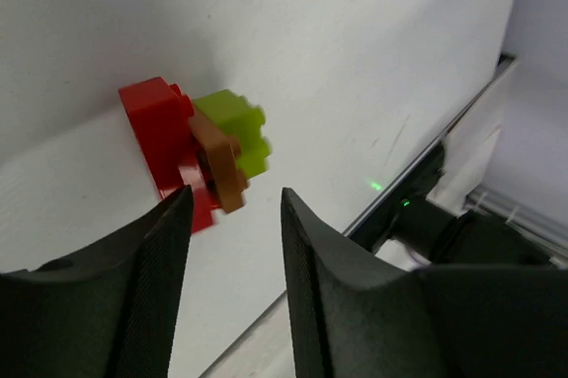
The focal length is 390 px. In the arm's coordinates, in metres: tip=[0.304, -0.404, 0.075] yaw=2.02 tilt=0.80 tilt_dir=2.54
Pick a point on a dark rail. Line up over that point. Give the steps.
Dark rail: at (420, 203)
Where the gripper would land: (235, 192)
Gap right in the image ≈ 0.304 m
Gap up in the image ≈ -0.187 m
Image right, in the arm's axes = (cos(yaw), sin(yaw)) = (cos(2.02), sin(2.02)) = (-0.434, 0.901)
Image up, in the arm's axes = (-sin(yaw), cos(yaw)) = (-0.901, -0.434)
Move = gap right × image right + gap up × image up = 0.304 × (-0.434, 0.901) + (-0.187) × (-0.901, -0.434) = (0.037, 0.355) m
New position = tip + move = (0.304, -0.404) + (0.037, 0.355) = (0.341, -0.049) m
Length of the move = √(0.037² + 0.355²) = 0.357 m
Lined up to begin with (within 0.02 m)? 0.357 ≥ 0.02, so no
